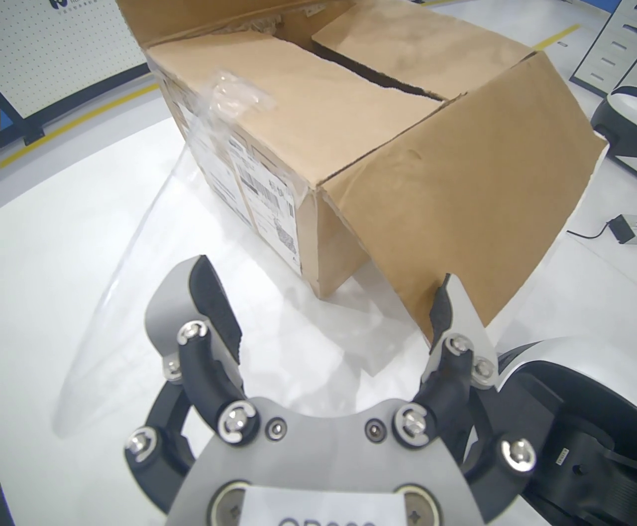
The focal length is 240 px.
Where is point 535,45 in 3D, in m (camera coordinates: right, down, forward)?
(2.246, -2.329, 2.220)

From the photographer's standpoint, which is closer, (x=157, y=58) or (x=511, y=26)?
(x=157, y=58)

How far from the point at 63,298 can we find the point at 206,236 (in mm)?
170

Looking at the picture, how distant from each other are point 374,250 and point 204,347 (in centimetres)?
8.9

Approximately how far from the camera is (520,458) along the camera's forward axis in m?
0.057

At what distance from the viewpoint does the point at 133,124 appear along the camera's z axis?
4.595 feet

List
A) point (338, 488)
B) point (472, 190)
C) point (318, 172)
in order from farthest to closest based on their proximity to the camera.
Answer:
point (472, 190)
point (318, 172)
point (338, 488)

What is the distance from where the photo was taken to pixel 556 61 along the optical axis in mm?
2041

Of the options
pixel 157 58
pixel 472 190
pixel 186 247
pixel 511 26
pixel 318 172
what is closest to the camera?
pixel 318 172

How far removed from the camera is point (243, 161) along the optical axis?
0.570 ft

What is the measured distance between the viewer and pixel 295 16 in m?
0.264

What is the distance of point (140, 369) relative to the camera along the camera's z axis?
0.220m

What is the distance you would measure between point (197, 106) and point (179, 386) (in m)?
0.196

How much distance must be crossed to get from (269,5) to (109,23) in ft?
6.757

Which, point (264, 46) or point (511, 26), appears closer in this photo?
point (264, 46)

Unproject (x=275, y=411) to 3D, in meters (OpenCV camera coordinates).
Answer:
(-0.013, 0.040, 0.063)

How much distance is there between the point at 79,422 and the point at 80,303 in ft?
0.404

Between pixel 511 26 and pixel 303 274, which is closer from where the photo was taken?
pixel 303 274

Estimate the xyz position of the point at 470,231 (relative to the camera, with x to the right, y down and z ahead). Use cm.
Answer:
(9.6, -2.0, 15.5)

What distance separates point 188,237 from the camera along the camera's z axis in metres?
0.294

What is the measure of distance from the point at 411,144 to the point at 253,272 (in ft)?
0.675

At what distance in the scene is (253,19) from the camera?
24.1cm

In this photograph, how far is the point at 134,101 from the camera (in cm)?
152.1
